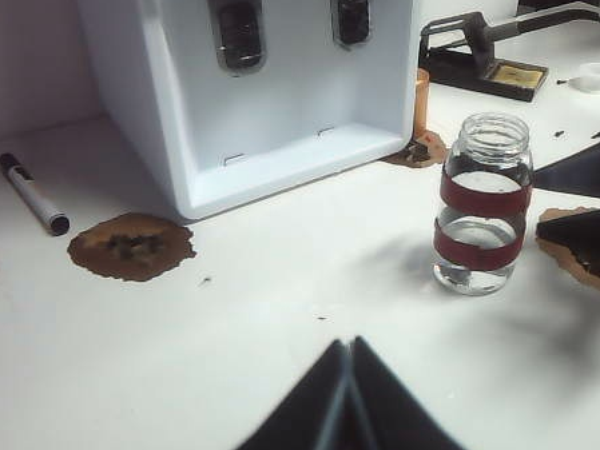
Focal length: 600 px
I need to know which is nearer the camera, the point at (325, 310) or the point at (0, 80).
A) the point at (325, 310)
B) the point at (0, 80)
A)

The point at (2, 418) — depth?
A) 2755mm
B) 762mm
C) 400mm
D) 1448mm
C)

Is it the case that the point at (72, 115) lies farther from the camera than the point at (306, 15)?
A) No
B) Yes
B)

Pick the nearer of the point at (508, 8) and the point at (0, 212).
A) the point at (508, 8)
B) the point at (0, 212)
B)

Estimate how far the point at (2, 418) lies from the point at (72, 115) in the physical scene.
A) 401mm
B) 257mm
A)

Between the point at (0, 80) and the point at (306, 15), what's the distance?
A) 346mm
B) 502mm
A)

